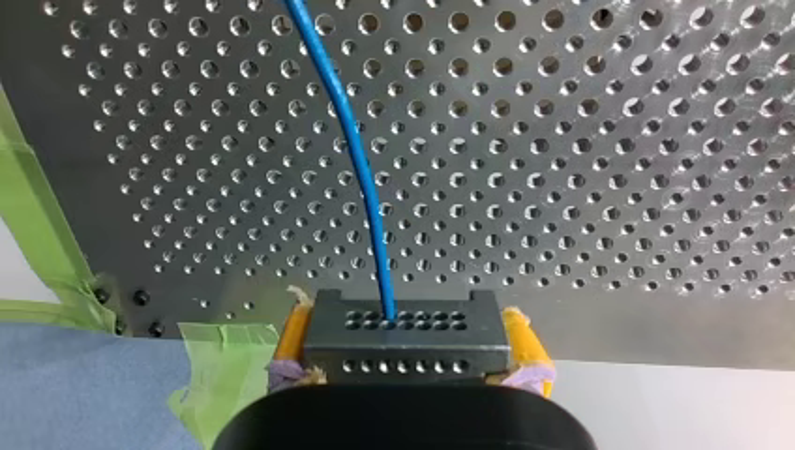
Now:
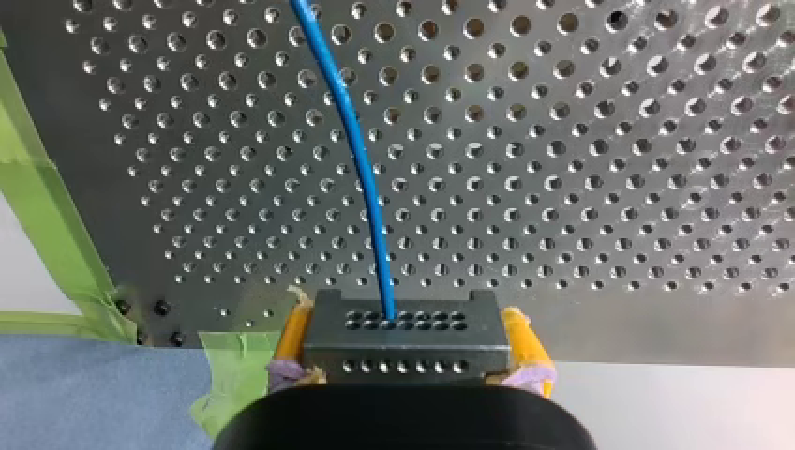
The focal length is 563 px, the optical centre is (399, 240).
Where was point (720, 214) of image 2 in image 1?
[702, 216]
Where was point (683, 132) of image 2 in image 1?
[666, 132]
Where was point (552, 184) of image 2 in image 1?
[535, 182]
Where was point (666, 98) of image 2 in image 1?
[650, 98]
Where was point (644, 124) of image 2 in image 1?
[627, 124]
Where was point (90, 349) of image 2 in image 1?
[69, 338]
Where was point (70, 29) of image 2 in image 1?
[49, 11]
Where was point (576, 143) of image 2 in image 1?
[559, 141]
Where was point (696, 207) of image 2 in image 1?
[678, 207]
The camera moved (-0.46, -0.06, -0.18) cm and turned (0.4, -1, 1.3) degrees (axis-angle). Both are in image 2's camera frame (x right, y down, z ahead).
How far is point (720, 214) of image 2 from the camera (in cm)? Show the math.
Same point in image 1: (702, 216)
Lens distortion: small
With the camera's turn undone = (702, 216) rotated by (-0.4, 1, -1.3) degrees = (714, 213)
Parallax in x = 714 - 720 = -6 px, too small to triangulate
Estimated depth ≈ 29.4 cm
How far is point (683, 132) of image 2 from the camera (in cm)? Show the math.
Same point in image 1: (666, 132)
Lens distortion: small
With the camera's turn undone = (666, 132) rotated by (-0.4, 1, -1.3) degrees = (675, 129)
Parallax in x = 675 - 683 = -8 px, too small to triangulate
Estimated depth ≈ 26.8 cm
